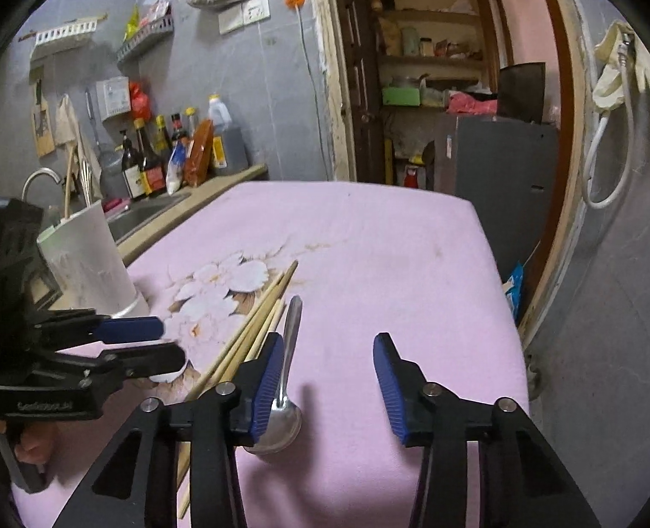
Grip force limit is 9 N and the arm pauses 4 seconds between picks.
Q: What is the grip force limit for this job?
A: 9 N
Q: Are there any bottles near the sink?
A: Yes, several
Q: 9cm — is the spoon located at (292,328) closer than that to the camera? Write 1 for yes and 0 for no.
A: 0
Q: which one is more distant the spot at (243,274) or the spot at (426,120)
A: The more distant is the spot at (426,120).
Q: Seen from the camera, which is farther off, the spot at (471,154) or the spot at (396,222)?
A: Looks like the spot at (471,154).
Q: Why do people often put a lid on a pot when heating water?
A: A lid traps heat, so the water boils faster.
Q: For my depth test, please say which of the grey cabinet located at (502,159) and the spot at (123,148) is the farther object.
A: I'd go with the grey cabinet located at (502,159).
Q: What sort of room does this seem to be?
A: A home kitchen
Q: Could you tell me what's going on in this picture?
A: Black gripper jaws reach over a pink-covered table with chopsticks and a metal spoon on it, while a white container stands to the left and bottles line a counter by the sink.
